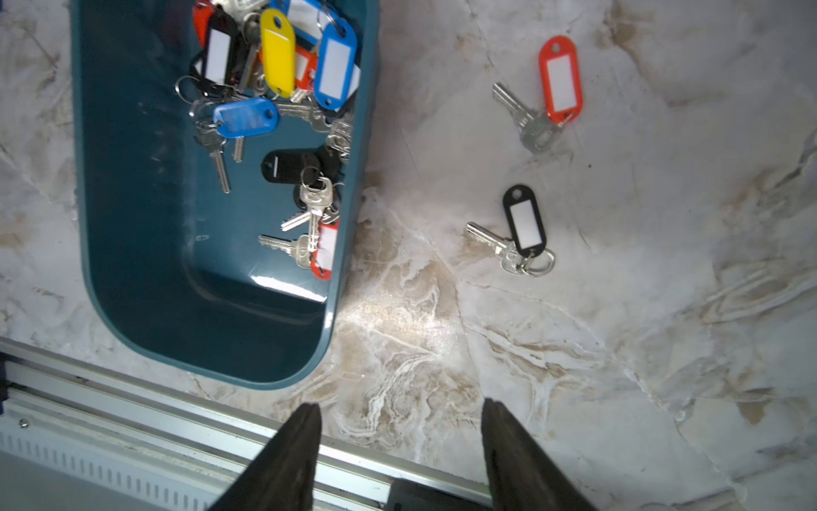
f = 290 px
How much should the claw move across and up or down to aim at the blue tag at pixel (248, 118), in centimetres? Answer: left by 11.4 and up by 7.8
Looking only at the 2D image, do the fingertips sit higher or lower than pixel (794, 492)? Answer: higher
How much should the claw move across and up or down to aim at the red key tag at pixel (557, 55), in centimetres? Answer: right by 9.6 and up by 11.2
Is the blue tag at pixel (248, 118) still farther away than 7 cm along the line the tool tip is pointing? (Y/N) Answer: Y
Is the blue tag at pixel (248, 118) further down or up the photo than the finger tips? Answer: up
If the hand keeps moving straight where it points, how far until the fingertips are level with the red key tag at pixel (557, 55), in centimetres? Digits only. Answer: 15.2
